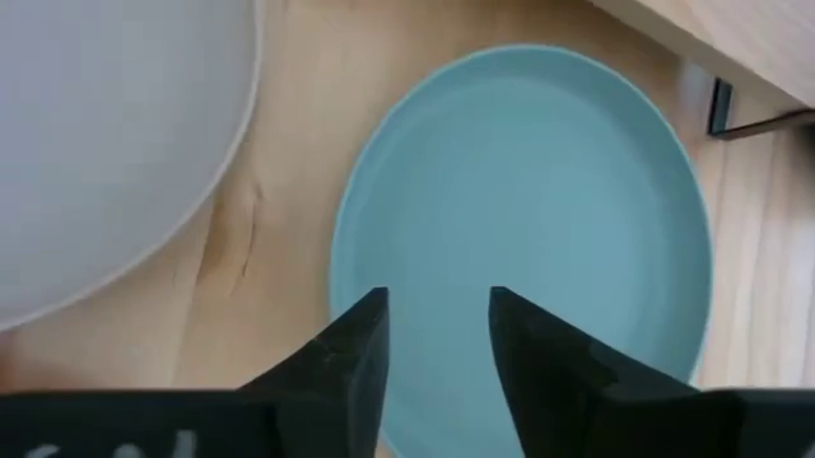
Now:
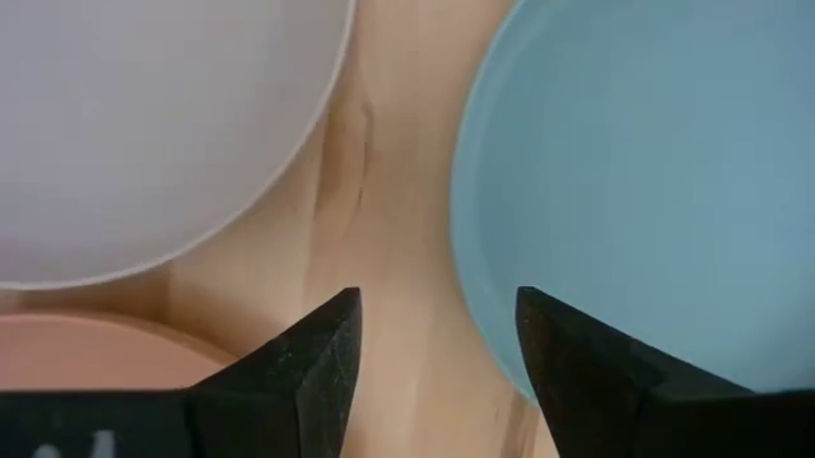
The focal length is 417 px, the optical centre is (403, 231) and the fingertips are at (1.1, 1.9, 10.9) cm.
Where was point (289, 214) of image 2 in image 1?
[167, 287]
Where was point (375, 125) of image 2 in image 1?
[263, 205]
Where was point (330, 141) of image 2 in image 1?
[217, 221]
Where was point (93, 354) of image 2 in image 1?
out of view
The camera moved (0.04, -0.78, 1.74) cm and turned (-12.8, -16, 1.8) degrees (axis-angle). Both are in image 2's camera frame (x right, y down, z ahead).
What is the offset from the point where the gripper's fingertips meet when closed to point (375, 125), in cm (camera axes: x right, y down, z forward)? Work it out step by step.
In image 1: (263, 205)
Lens distortion: small
Without the rotation = (263, 205) rotated by (12.8, 16, -1.8) degrees = (380, 115)
Parallax in y = 115 - 125 = -10 px
Pixels from centre = 115 - 231 = -116 px
Depth = (focal length * move down - pixels from centre * move ahead) / parallax = (417 * (-0.78) - (-116) * 1.74) / (-10) = (-325.26 - (-201.84)) / (-10) = -123.42 / (-10) = 12.3 cm
Right of the camera = (x - centre x) * depth / focal length = (375 - 403) * 12.3 / 417 = -0.8 cm
Down from the camera = (y - centre y) * depth / focal length = (125 - 231) * 12.3 / 417 = -3.1 cm
Offset = (right, down, depth) - fingertips = (-0.8, -3.1, 12.3) - (1.1, 1.9, 10.9) = (-1.9, -5.0, 1.4) cm
Would closing now pinch that exact spot? no
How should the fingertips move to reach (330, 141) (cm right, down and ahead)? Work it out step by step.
In image 1: (217, 221)
Lens distortion: small, but the shift is too small to rely on once the turn is undone
Depth by eye ≈ 12.9 cm
Right of the camera = (x - centre x) * depth / focal length = (330 - 403) * 12.9 / 417 = -2.3 cm
Down from the camera = (y - centre y) * depth / focal length = (141 - 231) * 12.9 / 417 = -2.8 cm
Offset = (right, down, depth) - fingertips = (-2.3, -2.8, 12.9) - (1.1, 1.9, 10.9) = (-3.4, -4.7, 2.0) cm
Would closing now pinch that exact spot? no
